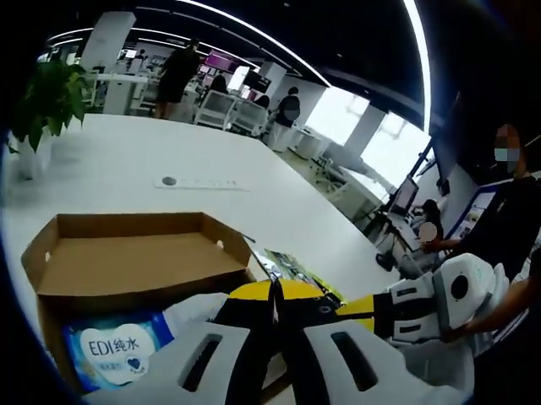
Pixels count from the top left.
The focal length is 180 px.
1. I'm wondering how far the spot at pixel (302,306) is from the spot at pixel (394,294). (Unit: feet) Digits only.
0.4
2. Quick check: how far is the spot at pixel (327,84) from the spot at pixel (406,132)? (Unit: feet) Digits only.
9.7
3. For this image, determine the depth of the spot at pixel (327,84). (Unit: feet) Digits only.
15.7
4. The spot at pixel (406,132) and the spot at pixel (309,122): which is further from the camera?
spot at pixel (309,122)
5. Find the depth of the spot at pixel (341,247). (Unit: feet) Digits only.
1.8
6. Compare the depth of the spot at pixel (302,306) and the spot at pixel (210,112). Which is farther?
spot at pixel (210,112)
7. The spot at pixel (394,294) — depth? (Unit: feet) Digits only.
0.4
